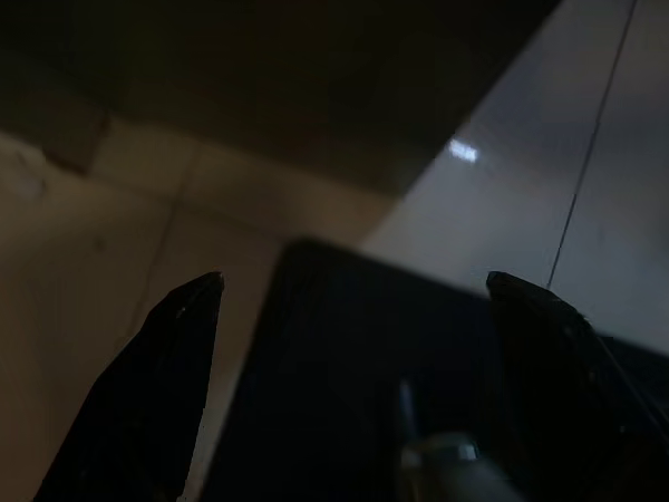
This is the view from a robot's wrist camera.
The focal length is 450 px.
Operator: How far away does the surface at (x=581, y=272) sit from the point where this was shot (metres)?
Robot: 0.686 m
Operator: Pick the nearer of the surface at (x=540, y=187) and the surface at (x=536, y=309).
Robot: The surface at (x=536, y=309)
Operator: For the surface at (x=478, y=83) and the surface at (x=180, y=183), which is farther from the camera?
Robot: The surface at (x=180, y=183)
